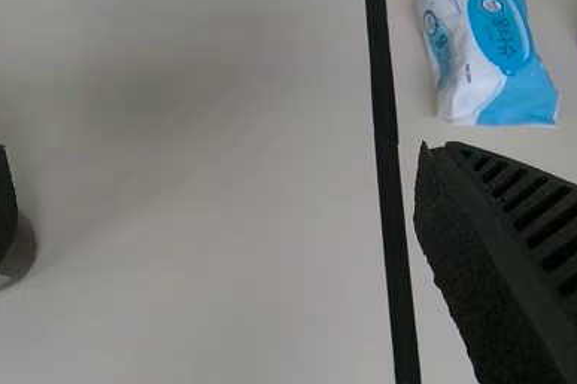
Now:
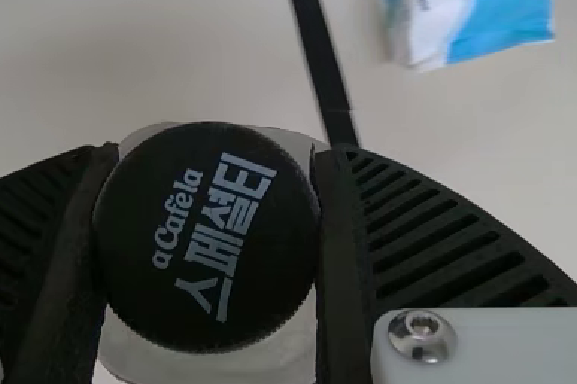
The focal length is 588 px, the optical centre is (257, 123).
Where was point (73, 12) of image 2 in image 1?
[210, 27]
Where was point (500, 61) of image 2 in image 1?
[513, 136]
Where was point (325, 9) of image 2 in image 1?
[394, 70]
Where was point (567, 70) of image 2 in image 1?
[561, 154]
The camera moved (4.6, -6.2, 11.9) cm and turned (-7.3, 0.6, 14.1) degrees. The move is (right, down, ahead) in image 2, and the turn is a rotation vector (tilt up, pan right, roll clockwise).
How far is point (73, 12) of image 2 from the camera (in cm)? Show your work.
Match in image 1: (210, 27)
Lens distortion: small
Without the rotation = (210, 27) rotated by (7.3, -0.6, -14.1) degrees = (170, -36)
Shift in x = 170 - 73 = 97 px
Pixels from centre = 170 - 257 = -87 px
Depth = (focal length · move right - pixels from centre · move ahead) / shift = (588 · 4.6 - (-87) · 11.9) / 97 = (2704.8 - (-1035.3)) / 97 = 3740.1 / 97 = 38.6 cm
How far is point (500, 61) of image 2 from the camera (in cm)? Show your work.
Match in image 1: (513, 136)
Lens distortion: small
Without the rotation = (513, 136) rotated by (7.3, -0.6, -14.1) degrees = (495, -1)
Shift in y = -1 - 61 = -62 px
Pixels from centre = -1 - 123 = -124 px
Depth = (focal length · move down - pixels from centre · move ahead) / shift = (588 · (-6.2) - (-124) · 11.9) / (-62) = (-3645.6 - (-1475.6)) / (-62) = -2170 / (-62) = 35.0 cm
